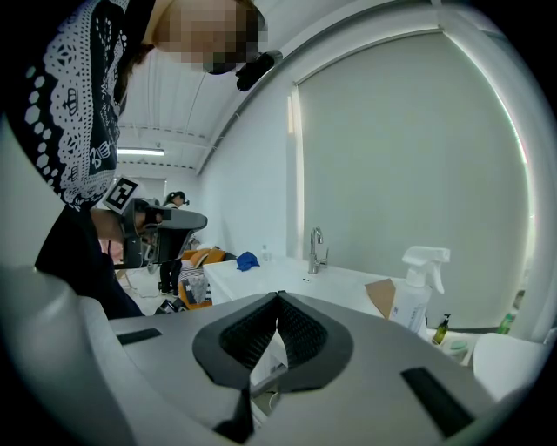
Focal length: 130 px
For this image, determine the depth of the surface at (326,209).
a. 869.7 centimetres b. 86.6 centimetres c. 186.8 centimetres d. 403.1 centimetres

b

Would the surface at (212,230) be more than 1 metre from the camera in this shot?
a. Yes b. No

a

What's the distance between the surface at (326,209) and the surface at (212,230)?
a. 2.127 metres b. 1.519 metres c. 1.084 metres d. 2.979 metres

a

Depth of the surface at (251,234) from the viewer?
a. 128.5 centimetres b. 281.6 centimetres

a

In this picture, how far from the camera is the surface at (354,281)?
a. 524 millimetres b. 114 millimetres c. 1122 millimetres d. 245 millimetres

a

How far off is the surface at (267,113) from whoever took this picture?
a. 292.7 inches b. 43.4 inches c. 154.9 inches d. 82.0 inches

b

